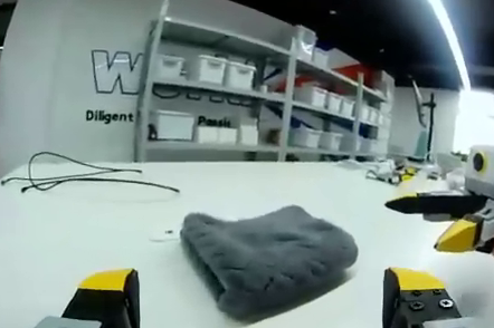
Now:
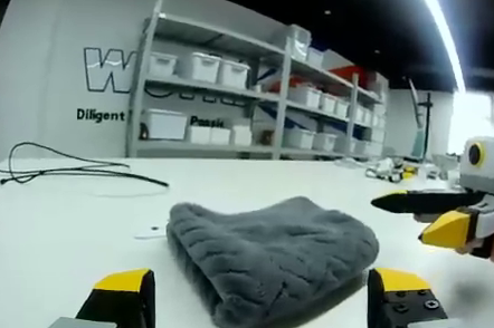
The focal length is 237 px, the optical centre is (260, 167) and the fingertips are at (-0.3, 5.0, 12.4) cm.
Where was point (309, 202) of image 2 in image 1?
[301, 210]
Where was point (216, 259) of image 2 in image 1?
[221, 259]
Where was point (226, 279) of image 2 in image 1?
[228, 274]
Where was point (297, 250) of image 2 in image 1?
[284, 253]
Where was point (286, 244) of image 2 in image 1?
[275, 248]
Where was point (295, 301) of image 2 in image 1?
[281, 293]
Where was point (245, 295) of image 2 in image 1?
[242, 286]
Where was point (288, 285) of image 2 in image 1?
[274, 280]
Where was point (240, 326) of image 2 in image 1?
[238, 309]
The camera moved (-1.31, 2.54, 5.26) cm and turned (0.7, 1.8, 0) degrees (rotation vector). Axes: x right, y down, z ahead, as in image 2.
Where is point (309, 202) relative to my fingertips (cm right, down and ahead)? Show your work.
In image 1: (301, 210)
Lens distortion: too large to triangulate
Depth by eye ≈ 32.9 cm
Right of the camera = (x - centre x) * depth / focal length = (309 - 260) * 32.9 / 237 = 6.8 cm
Down from the camera = (y - centre y) * depth / focal length = (202 - 167) * 32.9 / 237 = 4.9 cm
From the fingertips = (right, down, depth) - fingertips = (6.8, 4.9, 32.9) - (-0.3, 5.0, 12.4) = (7.1, -0.1, 20.5) cm
Between the fingers? no
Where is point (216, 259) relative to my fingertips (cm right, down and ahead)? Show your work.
In image 1: (221, 259)
Lens distortion: small
With the camera's turn undone = (221, 259) rotated by (-0.7, -1.8, 0) degrees = (213, 263)
Parallax in y = 263 - 259 = 4 px, too small to triangulate
Depth by eye ≈ 16.0 cm
Right of the camera ≈ -3.2 cm
Down from the camera ≈ 6.6 cm
From the fingertips = (right, down, depth) - fingertips = (-3.2, 6.6, 16.0) - (-0.3, 5.0, 12.4) = (-2.9, 1.6, 3.6) cm
Between the fingers? no
